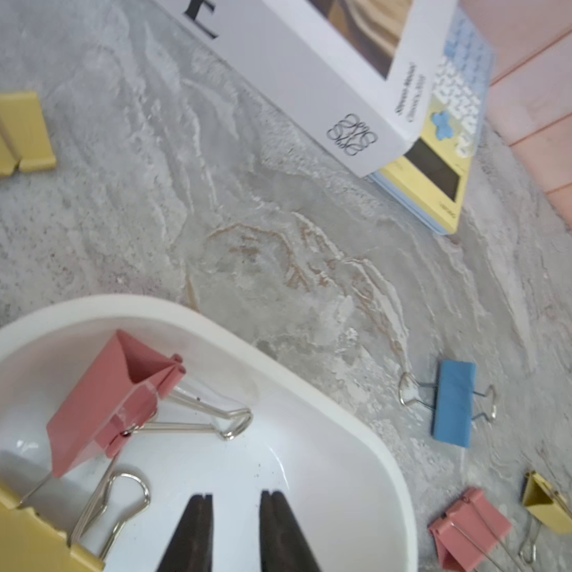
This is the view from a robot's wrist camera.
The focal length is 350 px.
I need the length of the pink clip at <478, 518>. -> 50mm
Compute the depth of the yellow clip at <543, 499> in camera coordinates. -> 258mm
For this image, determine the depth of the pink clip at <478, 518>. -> 221mm
